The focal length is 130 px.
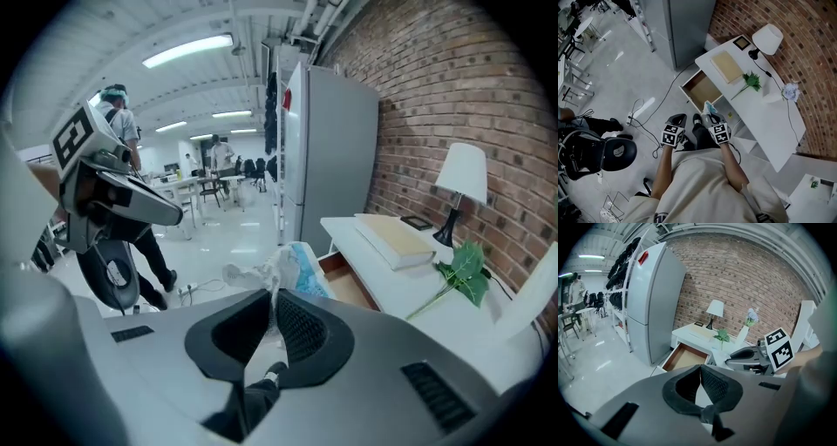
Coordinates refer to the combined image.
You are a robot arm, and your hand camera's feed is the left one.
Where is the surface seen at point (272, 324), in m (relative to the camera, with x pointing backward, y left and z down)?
(-0.102, 0.004, 0.091)

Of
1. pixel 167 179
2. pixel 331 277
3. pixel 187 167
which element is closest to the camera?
pixel 331 277

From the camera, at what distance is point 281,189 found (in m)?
1.278

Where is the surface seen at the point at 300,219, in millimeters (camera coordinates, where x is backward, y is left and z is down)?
(-869, -159, -29)

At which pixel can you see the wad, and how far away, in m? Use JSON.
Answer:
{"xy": [280, 269], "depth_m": 0.124}

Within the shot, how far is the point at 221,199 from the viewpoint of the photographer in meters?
3.232

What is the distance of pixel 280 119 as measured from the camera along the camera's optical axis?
3.296ft

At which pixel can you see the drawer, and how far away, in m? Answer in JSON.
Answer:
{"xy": [350, 287], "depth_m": 0.448}

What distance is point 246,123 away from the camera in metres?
3.595

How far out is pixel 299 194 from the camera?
0.790 metres

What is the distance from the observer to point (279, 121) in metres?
1.016

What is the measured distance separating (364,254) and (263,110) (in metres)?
4.892

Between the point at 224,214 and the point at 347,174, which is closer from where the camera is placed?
the point at 347,174

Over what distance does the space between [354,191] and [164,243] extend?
7.395ft

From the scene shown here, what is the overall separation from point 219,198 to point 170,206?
11.511 ft

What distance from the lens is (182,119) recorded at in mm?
3095

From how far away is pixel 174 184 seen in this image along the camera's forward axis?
1293 millimetres

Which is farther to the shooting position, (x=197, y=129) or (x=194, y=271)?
(x=197, y=129)

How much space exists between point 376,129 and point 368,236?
0.825 meters
